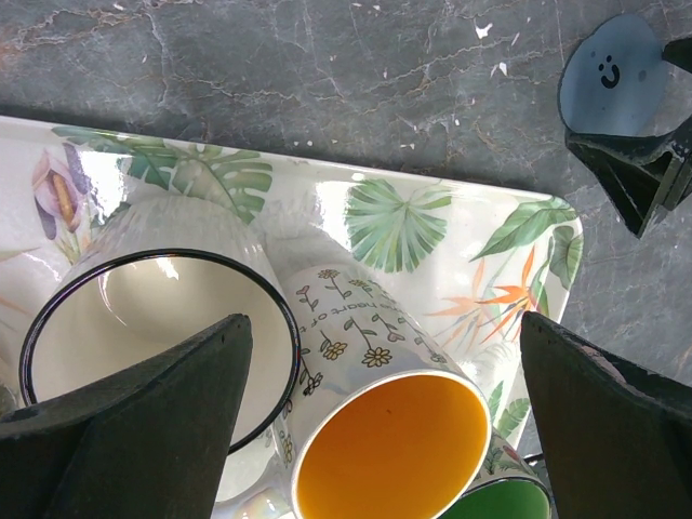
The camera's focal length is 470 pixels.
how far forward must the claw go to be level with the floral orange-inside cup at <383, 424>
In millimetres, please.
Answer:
12 mm.
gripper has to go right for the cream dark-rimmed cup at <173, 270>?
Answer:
No.
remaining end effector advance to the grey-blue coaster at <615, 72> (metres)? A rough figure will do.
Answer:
0.21 m.
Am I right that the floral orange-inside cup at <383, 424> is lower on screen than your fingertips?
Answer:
Yes.
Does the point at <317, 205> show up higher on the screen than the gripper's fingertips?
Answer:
Yes.
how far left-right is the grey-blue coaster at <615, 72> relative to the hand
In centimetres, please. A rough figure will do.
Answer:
Right by 15 cm.
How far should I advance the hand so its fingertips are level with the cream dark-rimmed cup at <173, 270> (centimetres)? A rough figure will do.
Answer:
7 cm.
